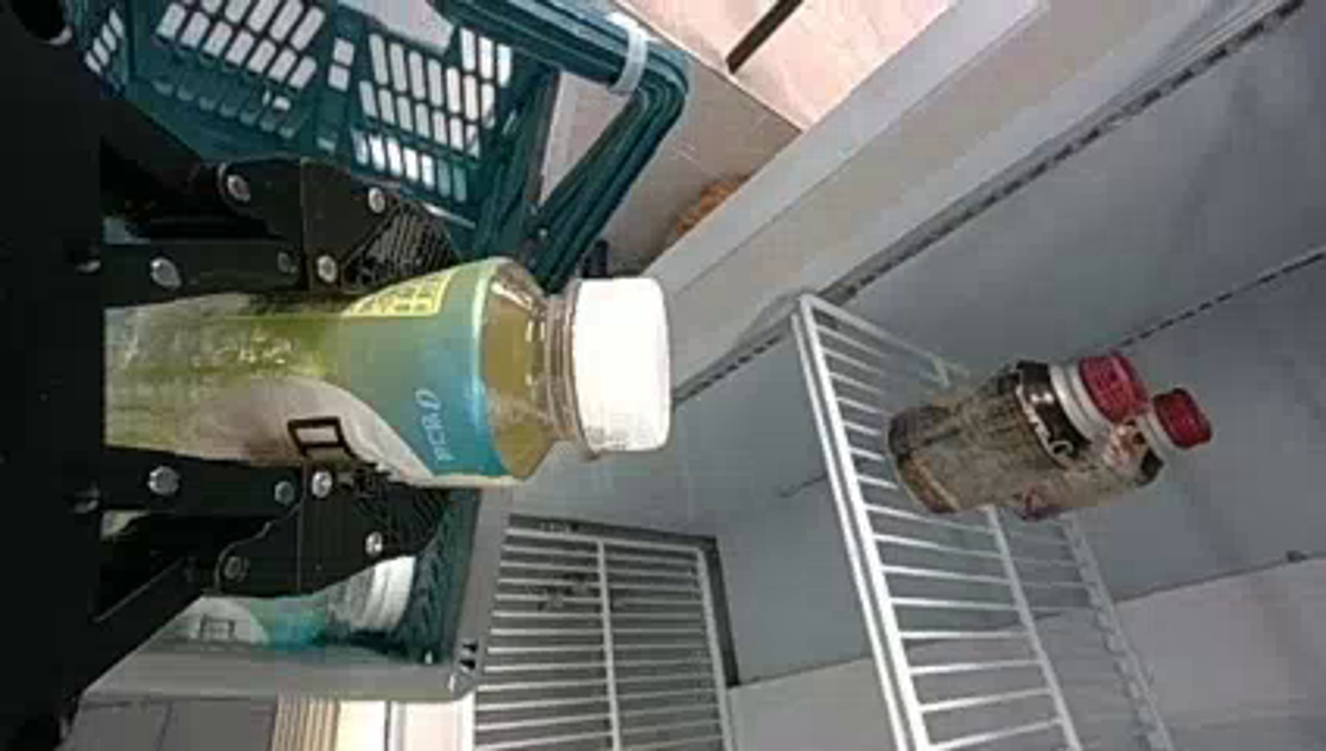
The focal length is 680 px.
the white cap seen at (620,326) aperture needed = 2 centimeters.
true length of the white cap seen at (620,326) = 4 centimeters.
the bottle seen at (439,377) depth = 14 centimeters.
